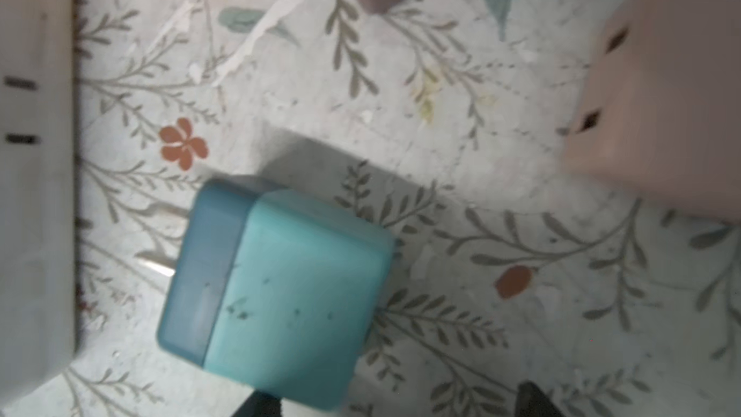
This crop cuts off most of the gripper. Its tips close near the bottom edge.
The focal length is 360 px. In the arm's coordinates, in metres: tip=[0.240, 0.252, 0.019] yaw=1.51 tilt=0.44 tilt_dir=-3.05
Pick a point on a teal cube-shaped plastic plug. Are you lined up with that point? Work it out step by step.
Teal cube-shaped plastic plug: at (281, 294)
Going straight down, the gripper lands at: (405, 381)
Error right in the image ≈ -0.026 m
Error up in the image ≈ 0.030 m
Image right, in the arm's axes = (cos(yaw), sin(yaw)) = (cos(1.51), sin(1.51)) = (0.061, 0.998)
Image up, in the arm's axes = (-sin(yaw), cos(yaw)) = (-0.998, 0.061)
Move = error right × image right + error up × image up = -0.026 × (0.061, 0.998) + 0.030 × (-0.998, 0.061) = (-0.032, -0.024) m
New position = tip + move = (0.240, 0.252) + (-0.032, -0.024) = (0.208, 0.228) m
Length of the move = √((-0.032)² + (-0.024)²) = 0.040 m
Lined up (within 0.02 m)? 0.040 ≥ 0.02, so no
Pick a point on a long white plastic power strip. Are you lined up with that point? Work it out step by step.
Long white plastic power strip: at (1, 160)
Going straight down, the gripper lands at: (405, 381)
Error right in the image ≈ -0.097 m
Error up in the image ≈ 0.058 m
Image right, in the arm's axes = (cos(yaw), sin(yaw)) = (cos(1.51), sin(1.51)) = (0.061, 0.998)
Image up, in the arm's axes = (-sin(yaw), cos(yaw)) = (-0.998, 0.061)
Move = error right × image right + error up × image up = -0.097 × (0.061, 0.998) + 0.058 × (-0.998, 0.061) = (-0.064, -0.093) m
New position = tip + move = (0.240, 0.252) + (-0.064, -0.093) = (0.176, 0.159) m
Length of the move = √((-0.064)² + (-0.093)²) = 0.113 m
Lined up (within 0.02 m)? 0.113 ≥ 0.02, so no
